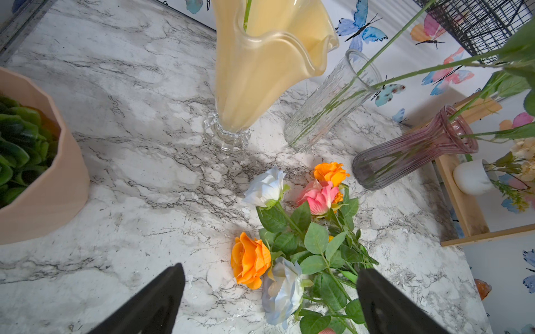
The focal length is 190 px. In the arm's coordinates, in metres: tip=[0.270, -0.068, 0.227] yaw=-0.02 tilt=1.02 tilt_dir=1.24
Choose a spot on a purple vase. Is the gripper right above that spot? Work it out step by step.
Purple vase: at (406, 150)
Going straight down, the gripper lands at: (203, 274)
Error right in the picture: about 0.347 m
Error up in the picture: about 0.212 m
Picture right, in the arm's axes = (cos(yaw), sin(yaw)) = (cos(-0.02), sin(-0.02)) = (1.000, -0.020)
Picture up, in the arm's axes = (-sin(yaw), cos(yaw)) = (0.020, 1.000)
Move = error right * picture right + error up * picture up = 0.347 * (1.000, -0.020) + 0.212 * (0.020, 1.000) = (0.351, 0.205) m
New position = tip + move = (0.270, -0.068) + (0.351, 0.205) = (0.621, 0.137) m
Distance to move = sqrt(0.351^2 + 0.205^2) = 0.406 m
Lined up (within 0.02 m)? 0.406 >= 0.02, so no
